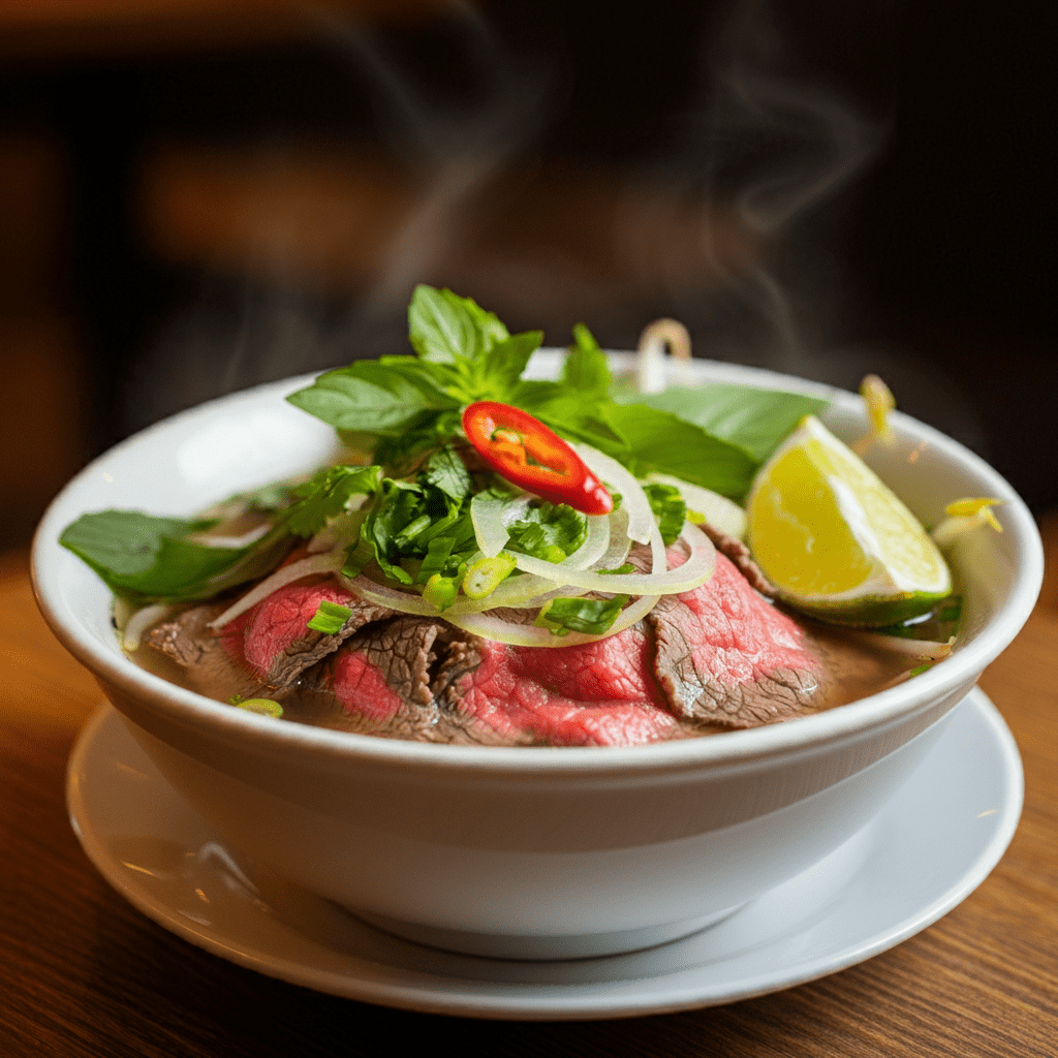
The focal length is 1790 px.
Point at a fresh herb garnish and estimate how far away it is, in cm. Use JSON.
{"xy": [436, 471], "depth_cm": 36.6}
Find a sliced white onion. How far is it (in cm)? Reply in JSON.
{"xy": [573, 636], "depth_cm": 34.4}
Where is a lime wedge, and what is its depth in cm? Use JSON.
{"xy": [839, 535], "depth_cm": 40.3}
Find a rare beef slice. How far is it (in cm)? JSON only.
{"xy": [558, 691], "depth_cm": 34.6}
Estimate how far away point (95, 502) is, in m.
0.410
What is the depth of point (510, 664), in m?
0.346
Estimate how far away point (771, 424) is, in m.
0.454
